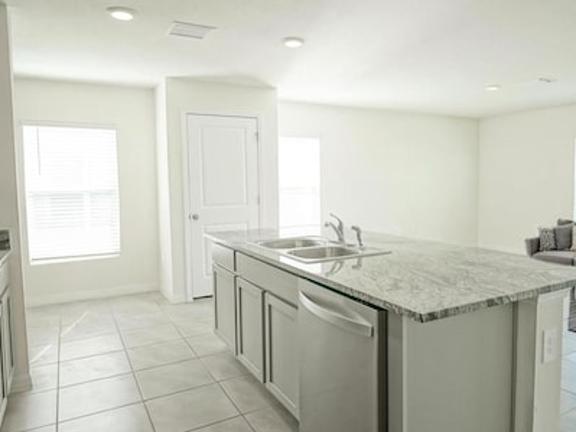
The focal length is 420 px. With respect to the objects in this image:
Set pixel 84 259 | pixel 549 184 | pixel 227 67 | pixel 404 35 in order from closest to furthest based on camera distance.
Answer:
pixel 404 35 < pixel 227 67 < pixel 84 259 < pixel 549 184

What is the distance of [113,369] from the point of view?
3.14 m

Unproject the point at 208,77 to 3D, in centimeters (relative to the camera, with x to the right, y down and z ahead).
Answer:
(-84, -148, 448)

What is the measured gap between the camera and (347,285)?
1684 mm

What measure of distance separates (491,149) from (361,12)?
571 centimetres

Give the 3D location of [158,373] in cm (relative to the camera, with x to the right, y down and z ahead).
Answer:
(-91, 111, 305)

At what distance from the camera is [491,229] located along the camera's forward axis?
754cm

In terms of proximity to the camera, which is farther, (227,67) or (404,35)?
(227,67)

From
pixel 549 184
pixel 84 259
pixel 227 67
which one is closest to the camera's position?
pixel 227 67

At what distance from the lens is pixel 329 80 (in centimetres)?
464

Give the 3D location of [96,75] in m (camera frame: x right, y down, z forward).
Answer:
(-1.98, -1.45, 4.40)

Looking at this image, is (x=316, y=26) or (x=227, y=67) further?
(x=227, y=67)

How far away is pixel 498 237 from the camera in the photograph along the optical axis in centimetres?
741

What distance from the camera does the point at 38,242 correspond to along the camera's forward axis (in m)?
4.72

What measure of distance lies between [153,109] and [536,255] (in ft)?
17.2

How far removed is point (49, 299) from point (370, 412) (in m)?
4.32

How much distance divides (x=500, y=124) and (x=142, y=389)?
7.03m

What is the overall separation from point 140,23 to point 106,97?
213 centimetres

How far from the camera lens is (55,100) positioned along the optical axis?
4.63 metres

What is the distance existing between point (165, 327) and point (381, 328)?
2925mm

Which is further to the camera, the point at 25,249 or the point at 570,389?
the point at 25,249

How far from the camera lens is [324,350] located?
186cm

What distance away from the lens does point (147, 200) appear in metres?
5.17
